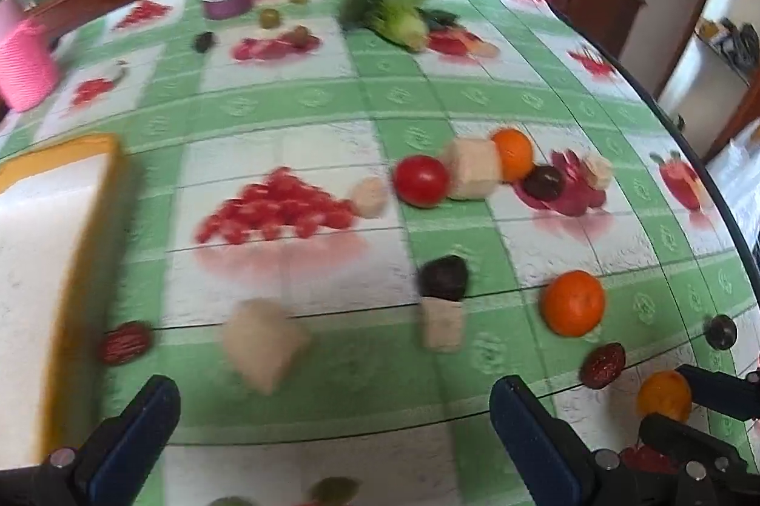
Question: need distance the tan cube seen at (264, 340) to the beige block seen at (442, 319)
In inches, please.
Answer: 3.0 inches.

Question: how wide the beige block seen at (442, 319) is in inches?
Answer: 0.7 inches.

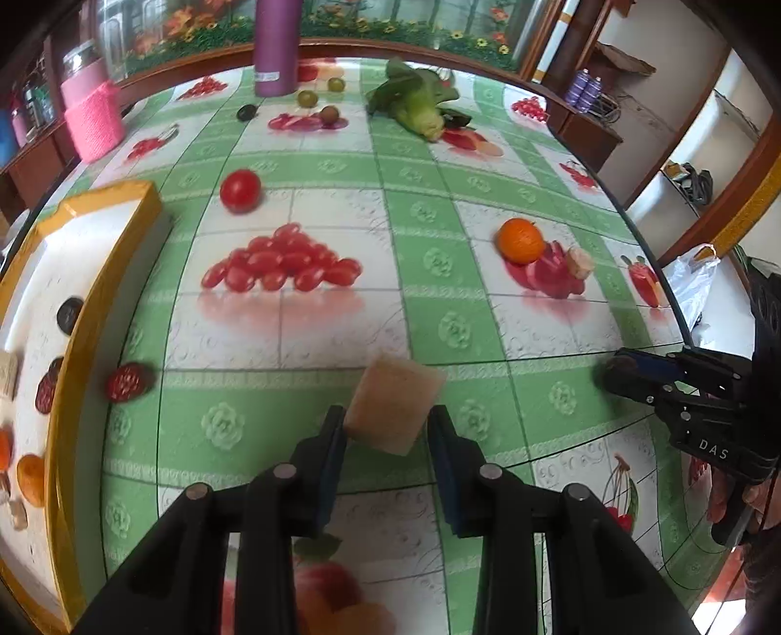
Question: how wide the small beige chunk seen at (397, 391) is in inches?
Answer: 1.0 inches.

